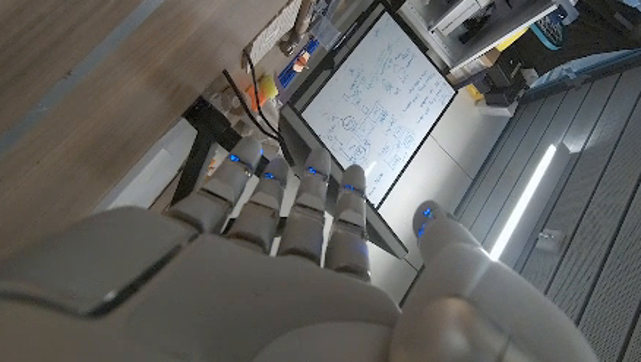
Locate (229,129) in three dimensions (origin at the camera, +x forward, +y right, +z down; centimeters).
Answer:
(58.7, -15.3, -8.2)

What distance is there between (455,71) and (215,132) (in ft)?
8.183

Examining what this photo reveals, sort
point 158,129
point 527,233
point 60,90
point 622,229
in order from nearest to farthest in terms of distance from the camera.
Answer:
point 60,90, point 158,129, point 622,229, point 527,233

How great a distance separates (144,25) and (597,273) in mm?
1902

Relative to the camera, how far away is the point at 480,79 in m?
2.589

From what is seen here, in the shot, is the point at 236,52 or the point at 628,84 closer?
the point at 236,52

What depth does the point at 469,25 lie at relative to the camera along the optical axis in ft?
7.992

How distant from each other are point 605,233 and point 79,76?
2.039 metres

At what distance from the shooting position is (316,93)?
80.90 inches

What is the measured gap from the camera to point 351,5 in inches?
83.50

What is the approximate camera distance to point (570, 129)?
2.181 m

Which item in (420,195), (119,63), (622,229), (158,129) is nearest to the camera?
(119,63)

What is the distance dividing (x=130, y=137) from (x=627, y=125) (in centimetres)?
254.6

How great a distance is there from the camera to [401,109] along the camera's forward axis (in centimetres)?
218.3

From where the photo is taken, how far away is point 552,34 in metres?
2.208

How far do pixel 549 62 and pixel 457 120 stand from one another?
0.809 meters

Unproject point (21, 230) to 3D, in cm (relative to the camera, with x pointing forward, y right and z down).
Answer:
(36.7, -29.3, 4.6)

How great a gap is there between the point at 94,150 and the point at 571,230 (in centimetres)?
208.6

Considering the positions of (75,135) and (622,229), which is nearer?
(75,135)

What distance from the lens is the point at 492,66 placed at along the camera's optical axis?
94.86 inches

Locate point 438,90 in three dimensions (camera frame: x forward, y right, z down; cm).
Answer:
(225.6, 86.6, -61.0)

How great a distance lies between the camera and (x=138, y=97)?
0.368 metres

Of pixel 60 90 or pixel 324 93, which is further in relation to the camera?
pixel 324 93
